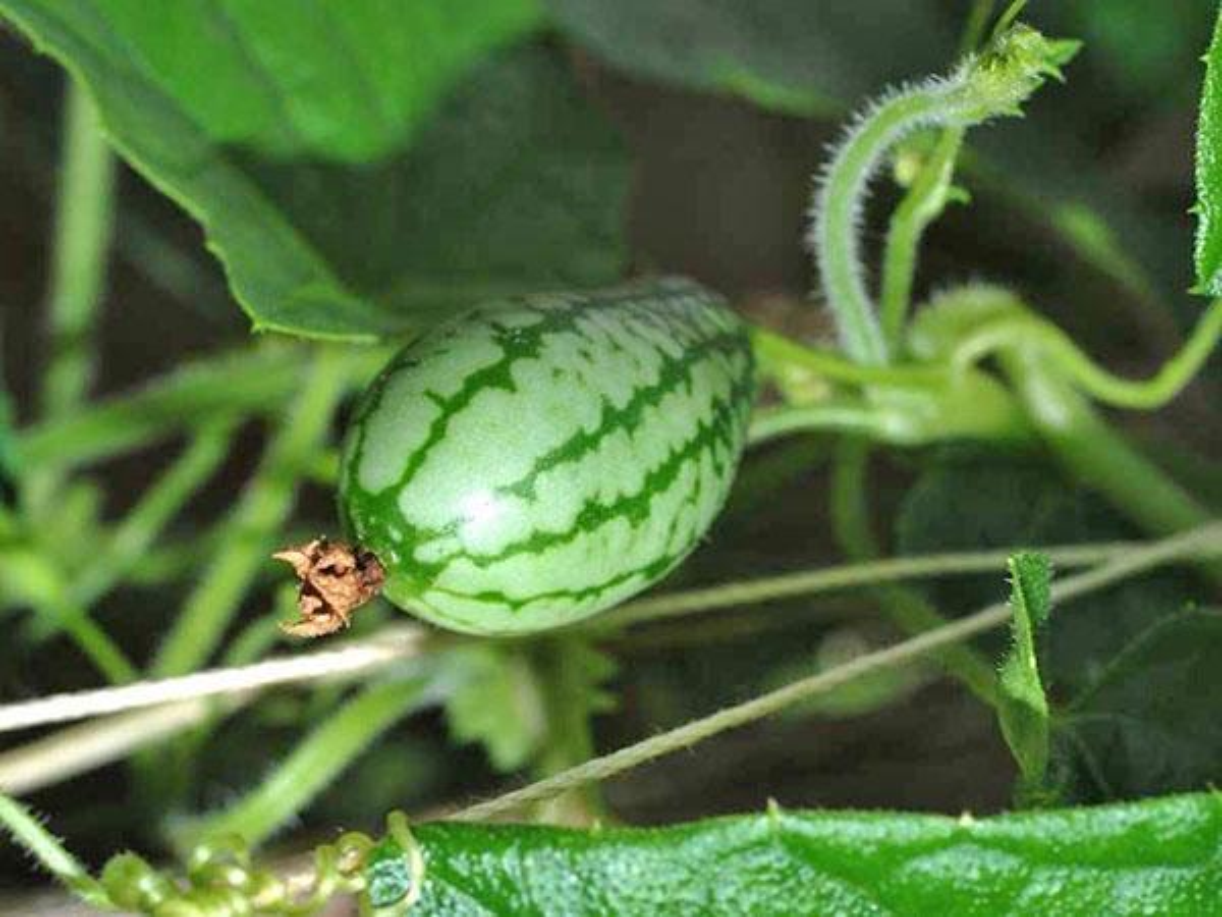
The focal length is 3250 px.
the striped green fruit physical width (millimeters) = 18
